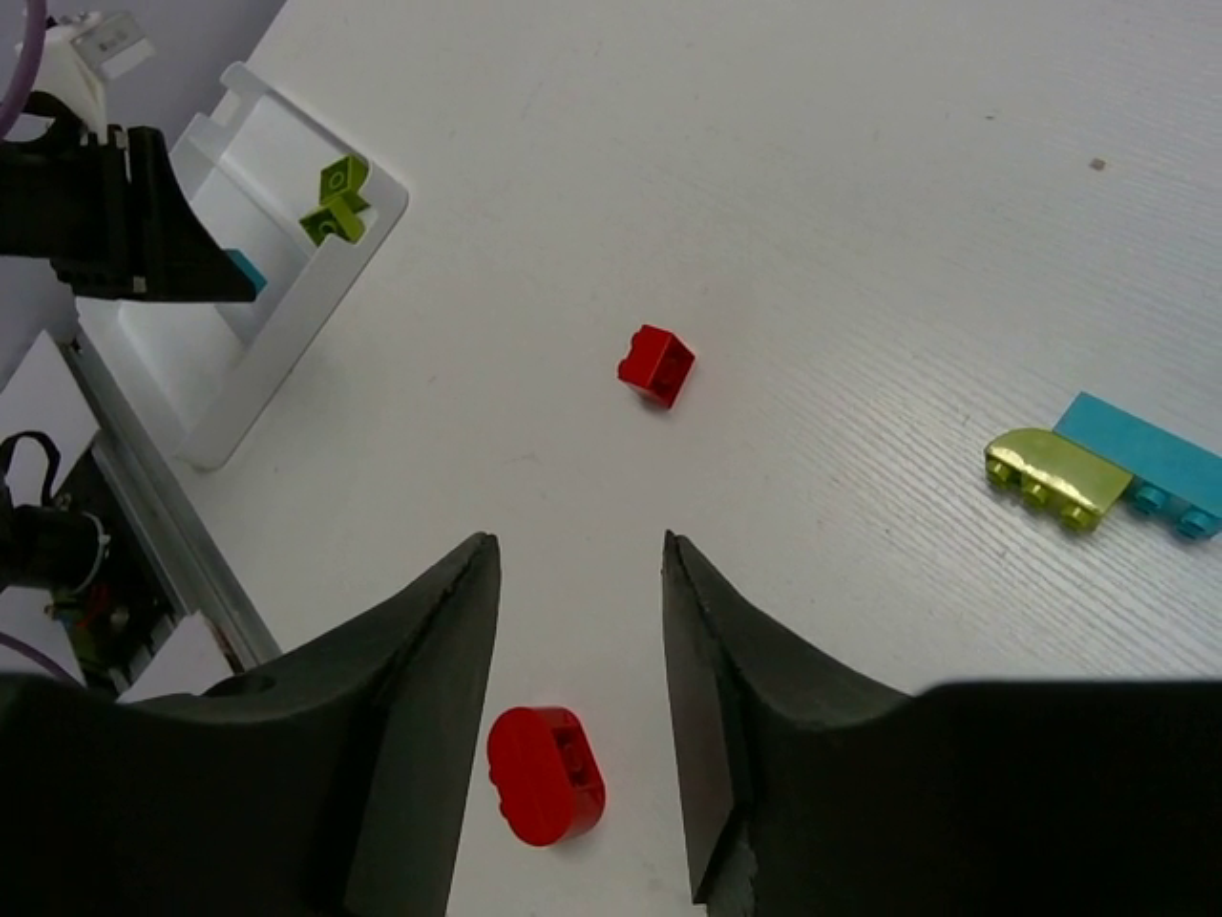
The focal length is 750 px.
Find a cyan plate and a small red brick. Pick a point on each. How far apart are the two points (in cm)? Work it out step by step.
Cyan plate: pixel (1144, 461), depth ≈ 26.8 cm
Small red brick: pixel (653, 365), depth ≈ 37.5 cm
Gap in the image plane ≈ 17.9 cm
Depth gap = 37.5 − 26.8 = 10.7 cm
Distance = √(gap in the image plane² + depth gap²) = √(17.9² + 10.7²) = 20.9 cm
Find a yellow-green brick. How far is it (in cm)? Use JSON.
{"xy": [1049, 480], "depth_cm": 28.2}
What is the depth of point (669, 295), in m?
0.418
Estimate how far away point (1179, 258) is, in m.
0.306
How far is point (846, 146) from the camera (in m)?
0.390
